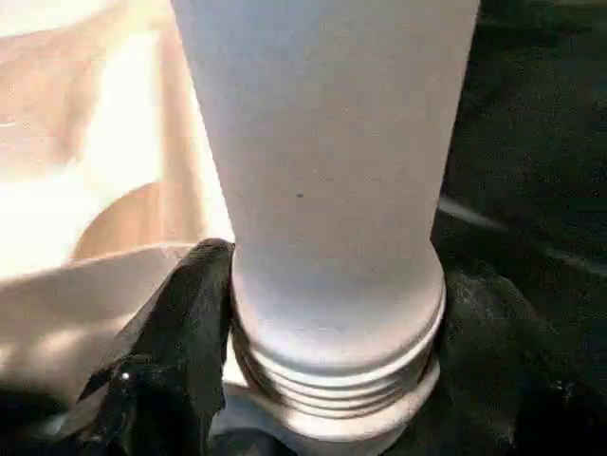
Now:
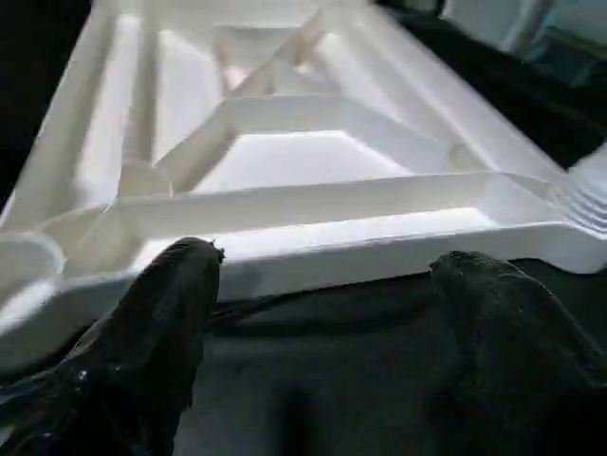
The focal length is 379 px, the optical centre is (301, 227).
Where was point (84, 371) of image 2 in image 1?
on the gripper
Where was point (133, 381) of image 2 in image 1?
on the gripper
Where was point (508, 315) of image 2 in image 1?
on the gripper
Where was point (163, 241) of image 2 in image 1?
out of view
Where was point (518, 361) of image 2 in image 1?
on the gripper
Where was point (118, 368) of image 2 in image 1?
on the gripper
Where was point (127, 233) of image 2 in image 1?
out of view
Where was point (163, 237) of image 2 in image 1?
out of view
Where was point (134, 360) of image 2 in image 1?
on the gripper
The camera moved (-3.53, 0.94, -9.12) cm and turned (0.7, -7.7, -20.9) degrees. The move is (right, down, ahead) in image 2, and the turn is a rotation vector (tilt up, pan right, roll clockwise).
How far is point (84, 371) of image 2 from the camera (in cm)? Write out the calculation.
Match in image 1: it moves with the camera, so can't triangulate
Depth by eye ≈ 5.6 cm
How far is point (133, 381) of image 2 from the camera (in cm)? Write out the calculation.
Match in image 1: it moves with the camera, so can't triangulate
Depth by eye ≈ 5.7 cm
